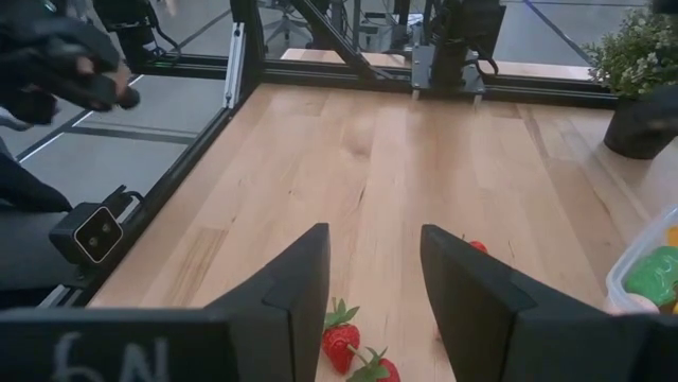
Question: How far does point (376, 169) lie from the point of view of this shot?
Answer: It's roughly 0.472m from the lens.

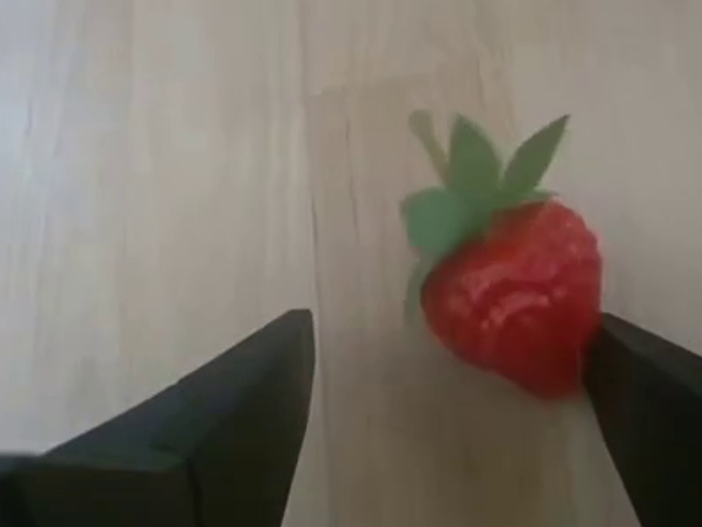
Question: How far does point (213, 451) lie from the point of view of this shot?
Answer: It's roughly 0.062m from the lens.

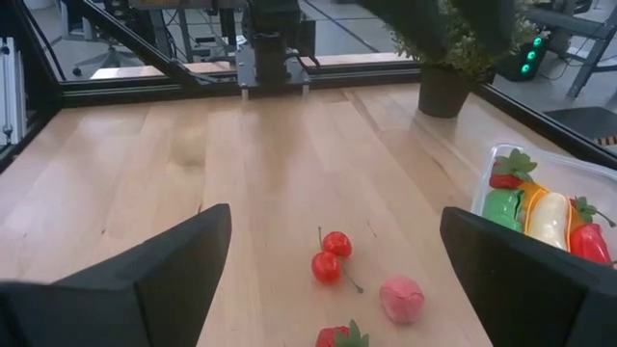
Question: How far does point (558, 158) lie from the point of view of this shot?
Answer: It's roughly 0.310m from the lens.

